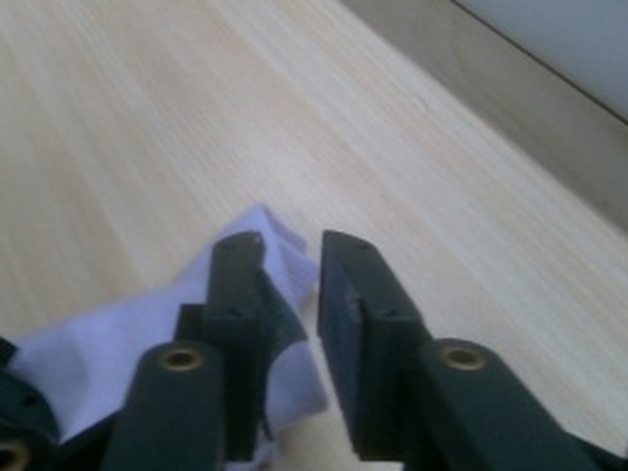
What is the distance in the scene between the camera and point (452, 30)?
20.3 cm

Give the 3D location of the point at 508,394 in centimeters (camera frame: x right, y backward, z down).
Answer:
(2.2, -6.3, 1.8)

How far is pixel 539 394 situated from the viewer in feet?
0.469

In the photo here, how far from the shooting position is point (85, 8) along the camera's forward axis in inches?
8.68

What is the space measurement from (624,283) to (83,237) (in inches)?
6.40

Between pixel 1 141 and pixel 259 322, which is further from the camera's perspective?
pixel 1 141

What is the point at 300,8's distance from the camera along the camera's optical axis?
0.213 m

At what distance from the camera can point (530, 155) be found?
176mm

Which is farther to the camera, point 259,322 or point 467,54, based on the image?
point 467,54

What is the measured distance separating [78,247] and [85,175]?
0.029 metres

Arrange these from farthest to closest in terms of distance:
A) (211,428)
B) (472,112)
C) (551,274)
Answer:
(472,112)
(551,274)
(211,428)

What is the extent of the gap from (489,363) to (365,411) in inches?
0.69

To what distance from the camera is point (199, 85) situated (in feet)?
0.645

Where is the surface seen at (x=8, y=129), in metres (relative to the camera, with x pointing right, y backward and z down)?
(-0.119, -0.191, -0.042)

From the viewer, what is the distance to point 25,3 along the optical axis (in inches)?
8.83

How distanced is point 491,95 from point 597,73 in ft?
0.099

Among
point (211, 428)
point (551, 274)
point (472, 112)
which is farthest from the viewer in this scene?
point (472, 112)

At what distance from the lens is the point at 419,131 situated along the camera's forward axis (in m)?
0.182

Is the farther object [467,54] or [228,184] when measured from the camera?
[467,54]

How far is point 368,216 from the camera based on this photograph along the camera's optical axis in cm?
16.9

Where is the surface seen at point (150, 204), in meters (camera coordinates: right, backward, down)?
(-0.056, -0.173, -0.011)

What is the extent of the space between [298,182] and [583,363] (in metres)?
0.095

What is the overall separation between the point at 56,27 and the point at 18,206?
91mm
